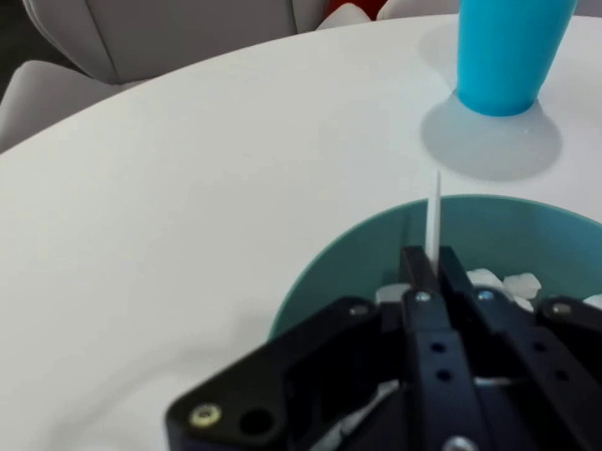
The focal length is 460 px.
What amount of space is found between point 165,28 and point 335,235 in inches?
31.98

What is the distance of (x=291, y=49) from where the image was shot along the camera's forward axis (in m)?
0.450

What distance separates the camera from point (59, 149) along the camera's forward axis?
15.04 inches

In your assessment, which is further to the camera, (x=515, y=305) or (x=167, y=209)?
(x=167, y=209)

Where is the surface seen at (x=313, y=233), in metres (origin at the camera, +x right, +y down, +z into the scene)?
(0.008, 0.005, 0.292)

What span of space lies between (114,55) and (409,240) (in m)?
0.923

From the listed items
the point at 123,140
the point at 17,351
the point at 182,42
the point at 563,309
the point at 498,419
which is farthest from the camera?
the point at 182,42

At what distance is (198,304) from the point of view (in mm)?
267

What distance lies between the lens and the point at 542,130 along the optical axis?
1.091 feet

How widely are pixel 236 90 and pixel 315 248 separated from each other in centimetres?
19.7

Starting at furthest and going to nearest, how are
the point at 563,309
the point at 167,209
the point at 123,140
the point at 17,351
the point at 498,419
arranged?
the point at 123,140 > the point at 167,209 > the point at 17,351 > the point at 563,309 > the point at 498,419

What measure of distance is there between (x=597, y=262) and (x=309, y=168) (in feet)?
0.645

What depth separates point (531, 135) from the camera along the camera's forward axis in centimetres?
33.1

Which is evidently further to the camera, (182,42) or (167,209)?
(182,42)

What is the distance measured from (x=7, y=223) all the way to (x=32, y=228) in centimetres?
2.0

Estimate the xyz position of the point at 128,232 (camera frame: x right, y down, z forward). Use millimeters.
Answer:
(-112, 4, 312)

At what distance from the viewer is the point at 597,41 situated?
40.3cm

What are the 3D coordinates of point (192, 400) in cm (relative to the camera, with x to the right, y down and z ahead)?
(-2.1, 3.4, 9.1)

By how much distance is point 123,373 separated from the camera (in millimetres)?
245

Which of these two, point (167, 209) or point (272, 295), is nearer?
point (272, 295)

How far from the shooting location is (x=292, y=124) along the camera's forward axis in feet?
1.216

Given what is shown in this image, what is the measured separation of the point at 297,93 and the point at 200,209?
5.76 inches

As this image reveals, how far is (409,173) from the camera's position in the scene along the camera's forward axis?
1.043 feet
